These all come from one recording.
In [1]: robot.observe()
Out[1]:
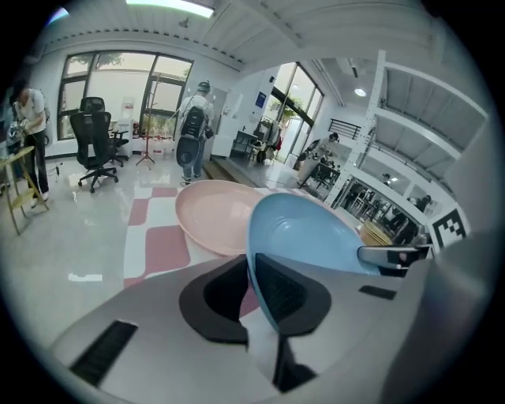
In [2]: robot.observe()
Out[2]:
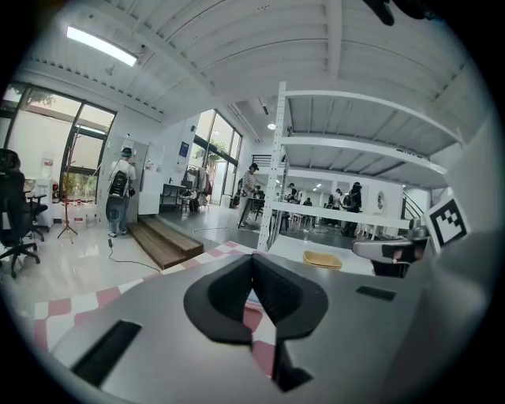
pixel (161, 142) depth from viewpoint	2.59 m
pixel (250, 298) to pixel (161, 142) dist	3.80 m
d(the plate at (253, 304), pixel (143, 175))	3.10 m
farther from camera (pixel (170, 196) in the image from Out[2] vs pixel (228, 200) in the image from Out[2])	pixel (228, 200) in the image from Out[2]
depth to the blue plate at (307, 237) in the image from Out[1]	0.17 m
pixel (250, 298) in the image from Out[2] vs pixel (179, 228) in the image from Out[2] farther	pixel (179, 228) in the image from Out[2]
